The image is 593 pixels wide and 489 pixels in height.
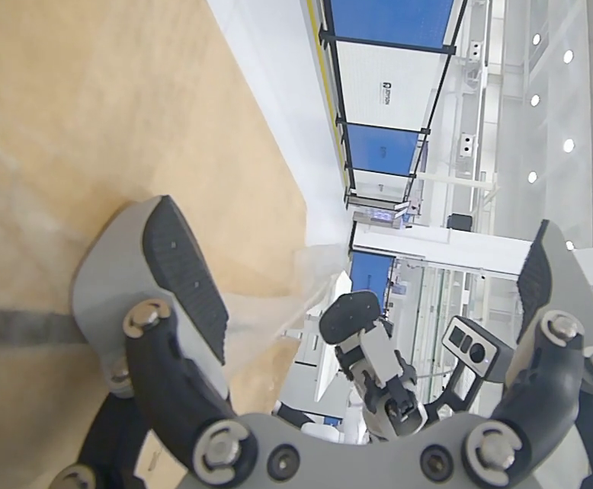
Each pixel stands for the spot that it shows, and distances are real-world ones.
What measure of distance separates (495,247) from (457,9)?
16.995ft

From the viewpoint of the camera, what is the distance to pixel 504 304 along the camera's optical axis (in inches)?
283.15

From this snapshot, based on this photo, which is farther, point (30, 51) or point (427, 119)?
point (427, 119)

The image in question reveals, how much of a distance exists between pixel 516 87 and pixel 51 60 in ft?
29.816

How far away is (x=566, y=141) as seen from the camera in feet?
21.752

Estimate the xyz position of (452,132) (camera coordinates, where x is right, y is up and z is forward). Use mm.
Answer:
(3147, 2279, 6844)

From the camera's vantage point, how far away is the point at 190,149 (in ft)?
0.497

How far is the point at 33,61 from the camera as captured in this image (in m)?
0.083

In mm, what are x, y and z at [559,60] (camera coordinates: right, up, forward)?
(5661, 3985, 6631)

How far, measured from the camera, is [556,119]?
6.767 metres

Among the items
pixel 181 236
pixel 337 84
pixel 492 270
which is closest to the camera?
pixel 181 236

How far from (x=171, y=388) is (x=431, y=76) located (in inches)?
137.79

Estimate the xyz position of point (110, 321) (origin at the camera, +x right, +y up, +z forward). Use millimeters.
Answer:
(-40, -16, 87)

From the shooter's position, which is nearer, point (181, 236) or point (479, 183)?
point (181, 236)

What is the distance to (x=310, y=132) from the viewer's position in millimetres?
3258

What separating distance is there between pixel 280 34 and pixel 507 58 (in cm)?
733.5

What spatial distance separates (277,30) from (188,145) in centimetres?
231.5

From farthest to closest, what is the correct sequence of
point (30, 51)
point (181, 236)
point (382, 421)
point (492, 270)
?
1. point (492, 270)
2. point (382, 421)
3. point (181, 236)
4. point (30, 51)

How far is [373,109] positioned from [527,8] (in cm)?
660.3

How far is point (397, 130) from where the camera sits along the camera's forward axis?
3983mm

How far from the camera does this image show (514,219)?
22.864 feet

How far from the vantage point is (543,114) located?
6.934 m

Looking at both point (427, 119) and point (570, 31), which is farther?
point (570, 31)
